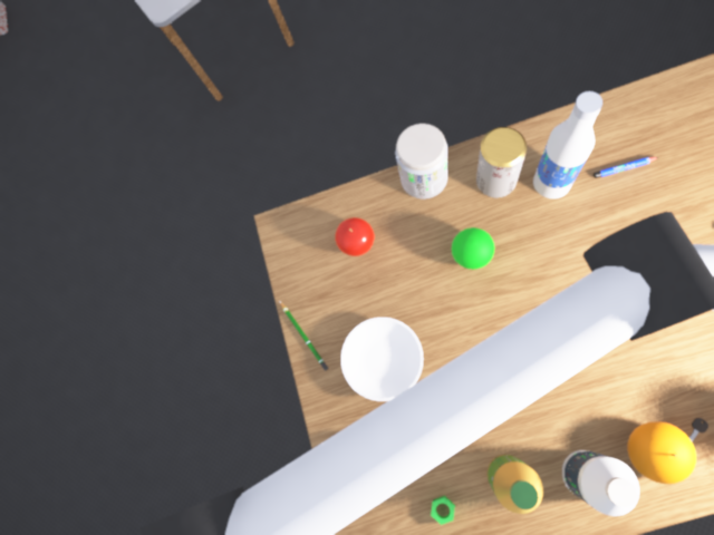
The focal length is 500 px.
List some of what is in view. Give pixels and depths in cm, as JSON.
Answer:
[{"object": "jar", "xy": [422, 161], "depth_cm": 75.5}, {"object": "bottle", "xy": [601, 482], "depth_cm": 59.3}]

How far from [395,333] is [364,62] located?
1.54 m

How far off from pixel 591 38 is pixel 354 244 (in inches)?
63.84

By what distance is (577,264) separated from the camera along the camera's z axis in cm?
79.4

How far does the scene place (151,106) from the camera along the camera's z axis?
2.16 m

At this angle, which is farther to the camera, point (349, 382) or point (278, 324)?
point (278, 324)

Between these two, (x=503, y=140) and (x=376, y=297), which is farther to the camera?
(x=376, y=297)

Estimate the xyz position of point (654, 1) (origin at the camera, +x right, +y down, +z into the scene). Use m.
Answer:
(1.117, -0.999, 1.882)

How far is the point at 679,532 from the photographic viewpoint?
1.43 m

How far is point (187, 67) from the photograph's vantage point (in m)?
2.18

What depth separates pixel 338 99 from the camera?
2006 millimetres

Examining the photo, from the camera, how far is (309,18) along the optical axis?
213.7cm

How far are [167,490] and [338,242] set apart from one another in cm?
134.9

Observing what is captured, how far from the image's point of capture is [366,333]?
0.81m

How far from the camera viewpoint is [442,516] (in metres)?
0.73

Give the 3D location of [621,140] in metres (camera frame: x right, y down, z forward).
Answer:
(0.441, -0.211, 0.835)

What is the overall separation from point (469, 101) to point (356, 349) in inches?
55.18

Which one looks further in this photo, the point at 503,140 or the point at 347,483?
the point at 503,140
